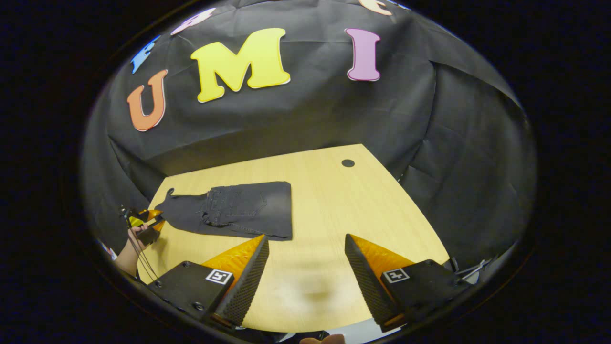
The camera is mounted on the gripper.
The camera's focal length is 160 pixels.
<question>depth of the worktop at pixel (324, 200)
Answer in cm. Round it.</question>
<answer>I'd say 49 centimeters.</answer>
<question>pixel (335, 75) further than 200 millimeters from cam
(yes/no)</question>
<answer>Yes</answer>
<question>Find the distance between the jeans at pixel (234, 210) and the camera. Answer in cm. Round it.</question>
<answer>That's 43 centimeters.</answer>
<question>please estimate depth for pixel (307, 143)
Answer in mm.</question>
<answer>Maybe 698 millimeters.</answer>
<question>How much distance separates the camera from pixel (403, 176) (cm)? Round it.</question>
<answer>Roughly 98 centimeters.</answer>
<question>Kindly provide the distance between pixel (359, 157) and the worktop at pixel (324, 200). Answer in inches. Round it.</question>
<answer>I'd say 12 inches.</answer>
